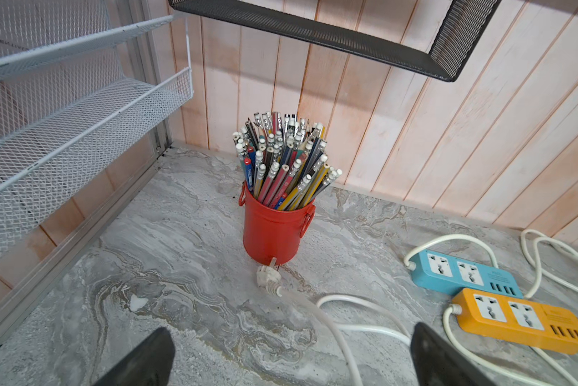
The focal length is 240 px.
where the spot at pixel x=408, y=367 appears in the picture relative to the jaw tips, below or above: Below
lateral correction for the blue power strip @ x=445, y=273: Right
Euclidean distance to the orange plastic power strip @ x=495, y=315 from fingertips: 377 mm
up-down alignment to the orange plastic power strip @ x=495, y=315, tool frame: Down by 193 mm
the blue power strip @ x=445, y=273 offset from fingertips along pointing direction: 217 mm
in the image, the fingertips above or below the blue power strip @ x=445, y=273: Below
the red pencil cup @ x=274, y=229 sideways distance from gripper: Left by 24 mm
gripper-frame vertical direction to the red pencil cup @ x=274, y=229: Down
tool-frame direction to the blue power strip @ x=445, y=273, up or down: Down
